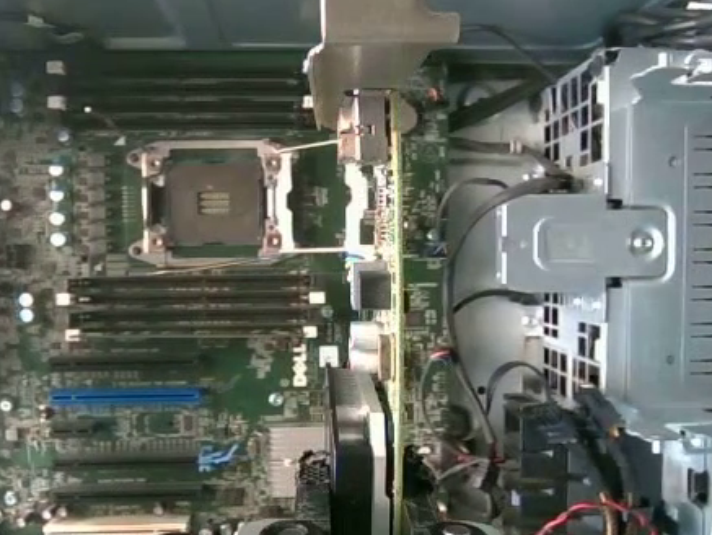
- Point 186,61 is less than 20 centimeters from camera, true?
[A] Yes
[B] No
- [B] No
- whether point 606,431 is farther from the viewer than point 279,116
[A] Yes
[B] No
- [B] No
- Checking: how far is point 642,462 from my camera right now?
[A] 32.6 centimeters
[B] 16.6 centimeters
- [A] 32.6 centimeters
